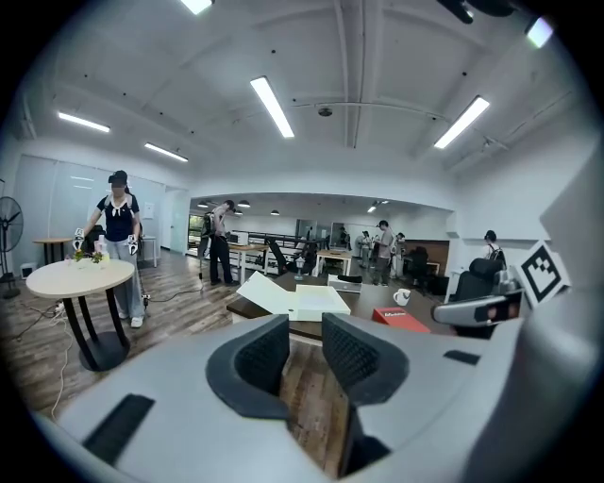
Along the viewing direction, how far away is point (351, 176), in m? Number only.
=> 3.03
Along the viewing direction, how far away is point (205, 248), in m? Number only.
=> 2.22
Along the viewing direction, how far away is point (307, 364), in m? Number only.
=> 1.04
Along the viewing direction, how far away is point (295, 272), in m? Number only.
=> 2.68
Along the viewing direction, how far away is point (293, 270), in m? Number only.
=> 2.69
